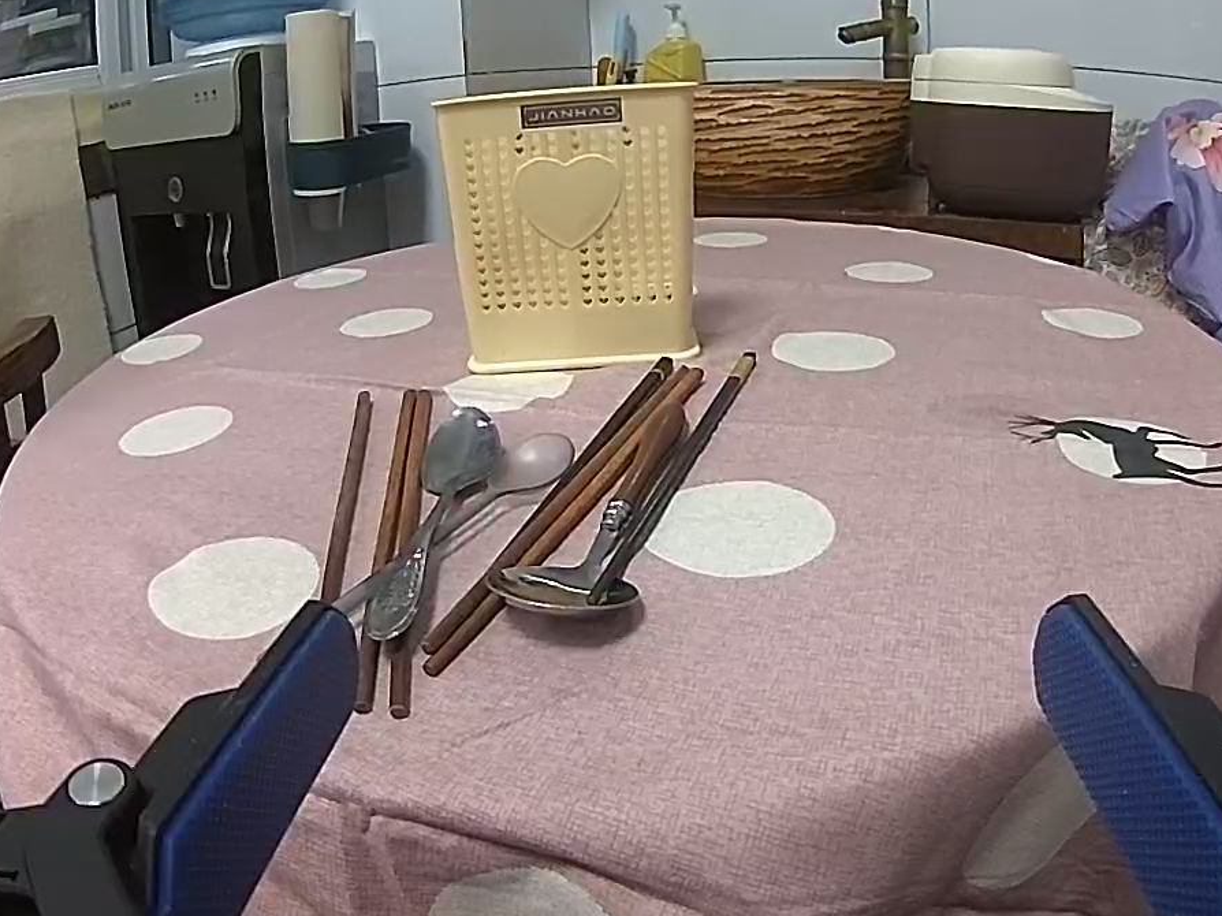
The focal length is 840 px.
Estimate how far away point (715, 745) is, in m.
0.20
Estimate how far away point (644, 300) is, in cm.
46.4
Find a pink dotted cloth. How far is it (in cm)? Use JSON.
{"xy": [658, 868], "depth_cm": 17.0}
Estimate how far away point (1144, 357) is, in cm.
45.0
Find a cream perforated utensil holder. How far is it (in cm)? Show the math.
Pixel: (566, 183)
Opposite edges: (454, 235), (692, 220)
Size in pixels = √((692 - 454)² + (235 - 220)²) = 238 px
True size ≈ 13.1 cm
Depth = focal length · true size / size in pixels = 840 · 13.1 / 238 = 46.2 cm
